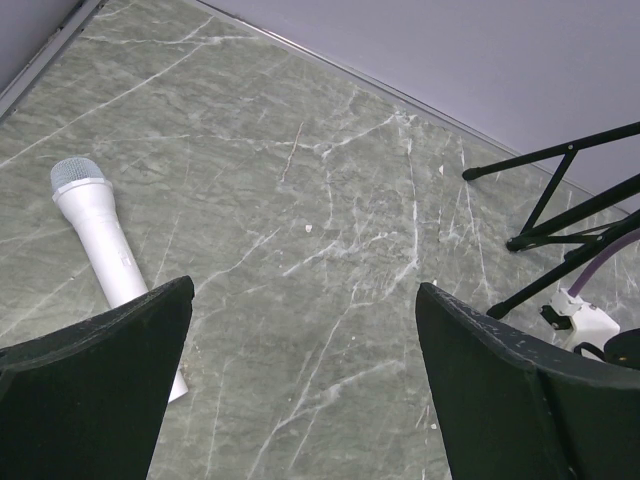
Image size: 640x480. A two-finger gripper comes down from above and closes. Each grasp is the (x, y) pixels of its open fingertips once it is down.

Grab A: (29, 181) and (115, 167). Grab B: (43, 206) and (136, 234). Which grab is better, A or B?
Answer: B

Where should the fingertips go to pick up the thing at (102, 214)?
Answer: [[67, 248], [133, 222]]

